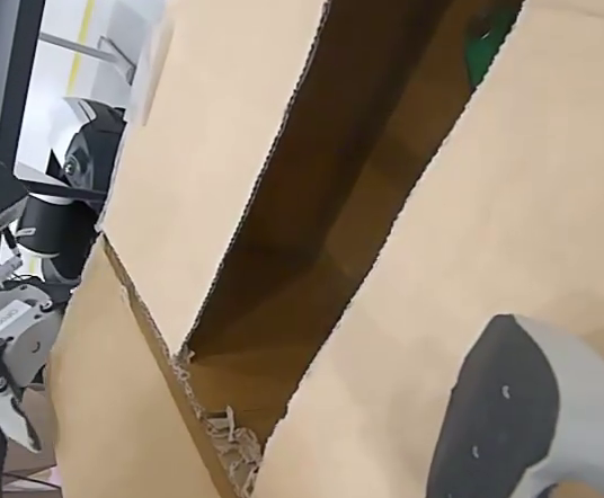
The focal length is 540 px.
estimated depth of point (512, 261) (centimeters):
13.6
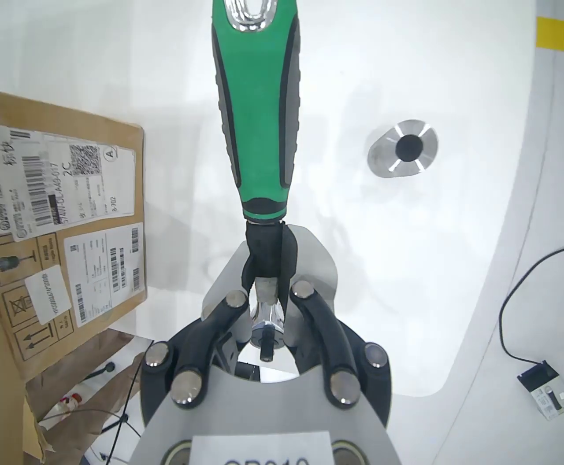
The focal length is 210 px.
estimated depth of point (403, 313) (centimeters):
22.4
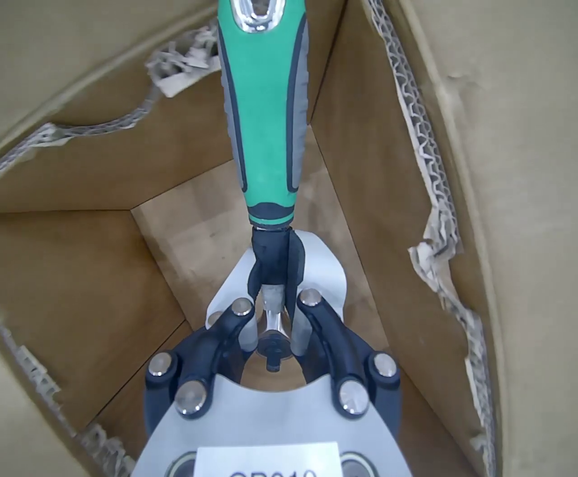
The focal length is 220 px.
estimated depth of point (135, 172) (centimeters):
17.3
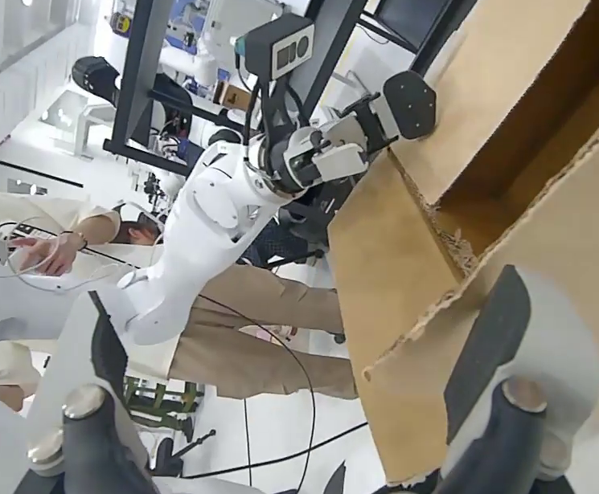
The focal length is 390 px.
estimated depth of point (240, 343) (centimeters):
99.9
